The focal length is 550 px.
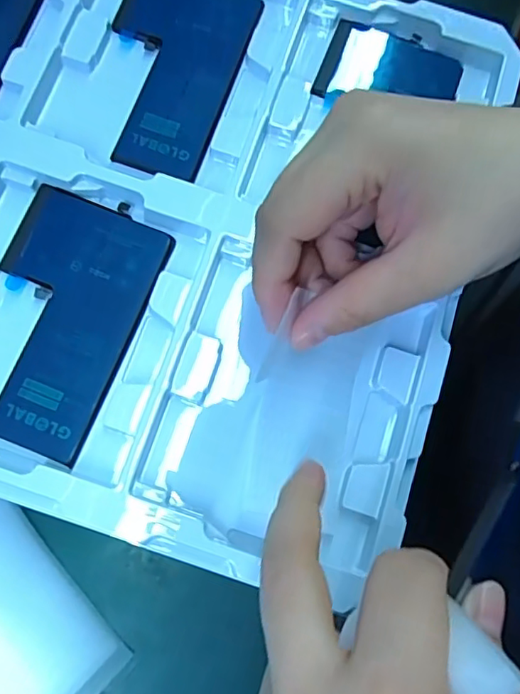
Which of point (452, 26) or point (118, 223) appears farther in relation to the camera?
point (452, 26)

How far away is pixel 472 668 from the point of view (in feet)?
0.44

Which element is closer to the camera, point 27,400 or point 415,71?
point 27,400

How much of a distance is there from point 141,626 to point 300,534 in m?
0.13

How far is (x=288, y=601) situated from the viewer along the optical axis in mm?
149

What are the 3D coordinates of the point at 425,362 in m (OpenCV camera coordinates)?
(0.070, 0.008, 0.241)

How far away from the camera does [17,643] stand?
0.734 ft

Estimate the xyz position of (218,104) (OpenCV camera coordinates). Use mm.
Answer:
(-20, -111, 264)

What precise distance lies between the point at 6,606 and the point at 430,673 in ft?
0.60

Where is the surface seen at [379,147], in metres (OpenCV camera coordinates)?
(0.037, -0.061, 0.178)

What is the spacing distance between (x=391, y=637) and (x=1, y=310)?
0.639 feet

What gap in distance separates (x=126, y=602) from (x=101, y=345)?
0.12 meters

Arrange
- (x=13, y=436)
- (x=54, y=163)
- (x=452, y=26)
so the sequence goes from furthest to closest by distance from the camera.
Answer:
(x=452, y=26) > (x=54, y=163) > (x=13, y=436)

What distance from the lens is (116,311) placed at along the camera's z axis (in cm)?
23.6

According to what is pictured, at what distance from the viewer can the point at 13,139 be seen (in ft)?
0.81

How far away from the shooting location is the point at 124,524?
20.8 centimetres

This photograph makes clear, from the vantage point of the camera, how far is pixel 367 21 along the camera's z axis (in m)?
0.29

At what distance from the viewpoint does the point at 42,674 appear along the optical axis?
223 millimetres

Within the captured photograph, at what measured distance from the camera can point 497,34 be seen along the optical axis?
28.2 centimetres

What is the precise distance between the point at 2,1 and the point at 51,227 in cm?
12.3

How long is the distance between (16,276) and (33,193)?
0.04 metres

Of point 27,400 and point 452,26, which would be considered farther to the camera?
point 452,26

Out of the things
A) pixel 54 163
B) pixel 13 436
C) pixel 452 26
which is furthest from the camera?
pixel 452 26
